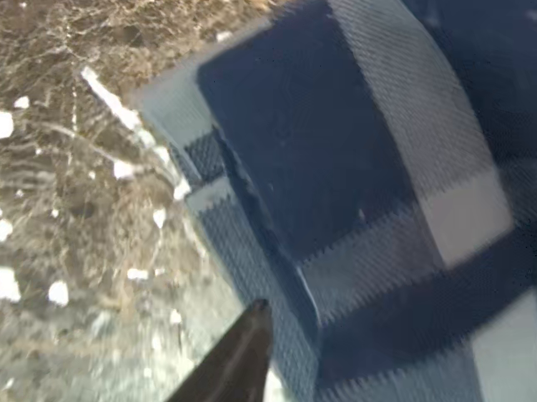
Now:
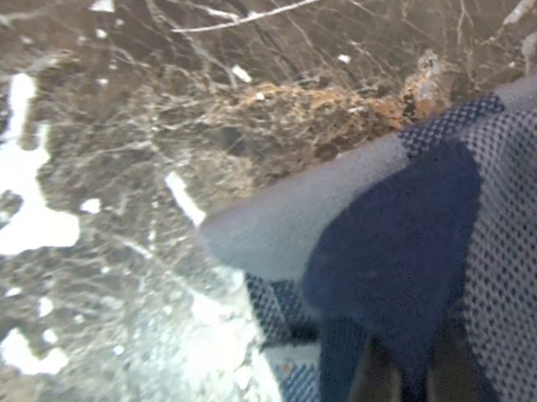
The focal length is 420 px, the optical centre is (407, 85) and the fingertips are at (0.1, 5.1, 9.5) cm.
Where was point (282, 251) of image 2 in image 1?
[190, 111]
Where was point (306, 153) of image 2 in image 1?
[193, 37]
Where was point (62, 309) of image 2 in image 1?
[4, 187]
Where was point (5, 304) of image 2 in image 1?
out of view
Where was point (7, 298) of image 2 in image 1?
out of view
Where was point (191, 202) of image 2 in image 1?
[103, 88]
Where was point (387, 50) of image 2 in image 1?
out of view
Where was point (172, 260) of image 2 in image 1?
[92, 136]
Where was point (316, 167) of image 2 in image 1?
[202, 47]
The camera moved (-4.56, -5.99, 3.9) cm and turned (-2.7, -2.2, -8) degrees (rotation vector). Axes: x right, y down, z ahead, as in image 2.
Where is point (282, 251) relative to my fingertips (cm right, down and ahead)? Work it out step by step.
Same point in image 1: (190, 111)
Lens distortion: small
Without the rotation = (190, 111) rotated by (2.7, 2.2, 8) degrees = (210, 62)
Shift in y = 62 − 251 = -189 px
Pixels from centre = 62 − 85 = -23 px
Depth = (focal length × move down − pixels from centre × move ahead) ÷ shift = (420 × (-5.99) − (-23) × 3.9) ÷ (-189) = (-2515.8 − (-89.7)) ÷ (-189) = -2426.1 ÷ (-189) = 12.8 cm
Right of the camera ≈ -3.9 cm
Down from the camera ≈ 4.8 cm
From the fingertips = (right, down, depth) − fingertips = (-3.9, 4.8, 12.8) − (0.1, 5.1, 9.5) = (-4.0, -0.3, 3.3) cm
Between the fingers? no
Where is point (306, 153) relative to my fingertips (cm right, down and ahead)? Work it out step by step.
Same point in image 1: (193, 37)
Lens distortion: small
Without the rotation = (193, 37) rotated by (2.7, 2.2, 8) degrees = (221, -10)
Shift in y = -10 − 153 = -163 px
Pixels from centre = -10 − 85 = -95 px
Depth = (focal length × move down − pixels from centre × move ahead) ÷ shift = (420 × (-5.99) − (-95) × 3.9) ÷ (-163) = (-2515.8 − (-370.5)) ÷ (-163) = -2145.3 ÷ (-163) = 13.2 cm
Right of the camera = (x − centre x) × depth ÷ focal length = (306 − 407) × 13.2 ÷ 420 = -3.2 cm
Down from the camera = (y − centre y) × depth ÷ focal length = (153 − 85) × 13.2 ÷ 420 = 2.1 cm
From the fingertips = (right, down, depth) − fingertips = (-3.2, 2.1, 13.2) − (0.1, 5.1, 9.5) = (-3.3, -3.0, 3.7) cm
Between the fingers? no
